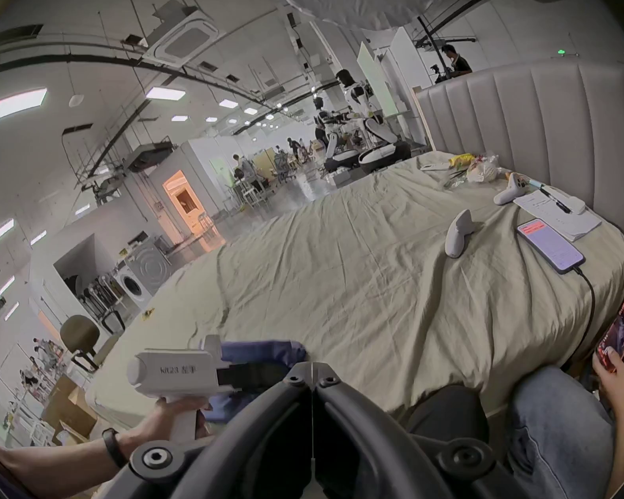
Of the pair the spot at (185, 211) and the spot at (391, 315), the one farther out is the spot at (185, 211).
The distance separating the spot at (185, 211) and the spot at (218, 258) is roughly 730.8 cm.
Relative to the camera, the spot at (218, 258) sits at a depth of 112.4 cm.
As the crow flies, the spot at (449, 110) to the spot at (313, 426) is 110.3 cm.
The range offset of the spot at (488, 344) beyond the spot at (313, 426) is 14.1 cm.
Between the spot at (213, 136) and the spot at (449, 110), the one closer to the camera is the spot at (449, 110).
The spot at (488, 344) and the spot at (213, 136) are 872.7 cm apart.
